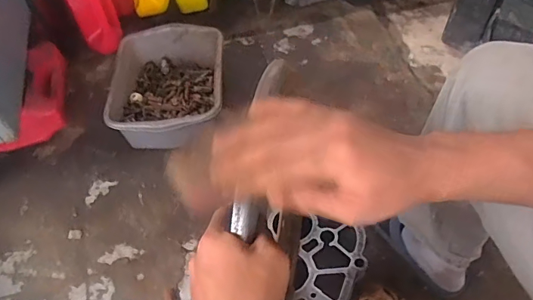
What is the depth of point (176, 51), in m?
1.028
